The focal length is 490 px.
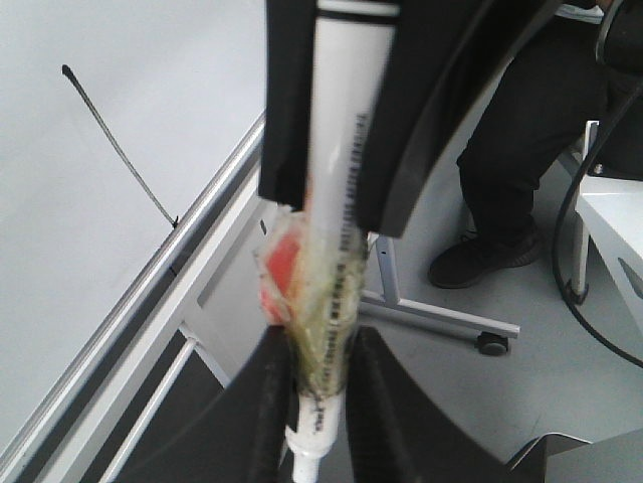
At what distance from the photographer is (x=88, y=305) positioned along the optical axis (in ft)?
1.114

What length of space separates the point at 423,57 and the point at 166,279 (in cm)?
36.5

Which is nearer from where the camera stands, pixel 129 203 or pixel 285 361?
pixel 285 361

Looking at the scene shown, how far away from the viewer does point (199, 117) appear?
1.351 ft

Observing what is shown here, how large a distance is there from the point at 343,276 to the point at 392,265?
993 mm

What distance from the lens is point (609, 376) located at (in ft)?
3.536

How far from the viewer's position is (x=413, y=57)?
0.078m

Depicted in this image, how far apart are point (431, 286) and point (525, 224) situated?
0.289 m

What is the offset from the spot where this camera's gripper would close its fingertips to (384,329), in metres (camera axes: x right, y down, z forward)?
(0.156, 0.237, 1.124)

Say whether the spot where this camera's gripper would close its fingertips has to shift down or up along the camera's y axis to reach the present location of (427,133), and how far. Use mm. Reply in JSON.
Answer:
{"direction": "up", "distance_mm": 48}

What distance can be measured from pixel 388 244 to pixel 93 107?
2.504 feet

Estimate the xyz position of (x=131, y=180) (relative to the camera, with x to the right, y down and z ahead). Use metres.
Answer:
(-0.136, -0.029, 0.354)

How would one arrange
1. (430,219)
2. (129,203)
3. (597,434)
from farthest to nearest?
(430,219)
(597,434)
(129,203)

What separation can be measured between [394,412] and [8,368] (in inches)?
11.62

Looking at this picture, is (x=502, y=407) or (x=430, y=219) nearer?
(x=502, y=407)

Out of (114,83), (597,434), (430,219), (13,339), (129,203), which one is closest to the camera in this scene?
(13,339)

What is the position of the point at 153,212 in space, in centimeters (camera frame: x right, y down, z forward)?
(-13.0, -0.7, 38.2)

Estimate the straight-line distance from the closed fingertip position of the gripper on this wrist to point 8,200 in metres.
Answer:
0.239

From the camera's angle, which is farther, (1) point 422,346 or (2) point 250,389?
(1) point 422,346

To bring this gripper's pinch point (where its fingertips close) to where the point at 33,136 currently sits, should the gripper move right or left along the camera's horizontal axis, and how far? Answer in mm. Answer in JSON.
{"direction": "left", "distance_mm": 163}

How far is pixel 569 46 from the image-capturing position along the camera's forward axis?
0.843 metres

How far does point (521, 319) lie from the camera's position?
120.2cm

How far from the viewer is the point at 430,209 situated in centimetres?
148.5

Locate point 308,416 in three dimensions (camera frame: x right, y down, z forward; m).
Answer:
(-0.003, 0.041, 0.105)

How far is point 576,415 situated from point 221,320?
2.884 feet

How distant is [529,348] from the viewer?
45.33 inches

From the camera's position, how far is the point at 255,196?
509 millimetres
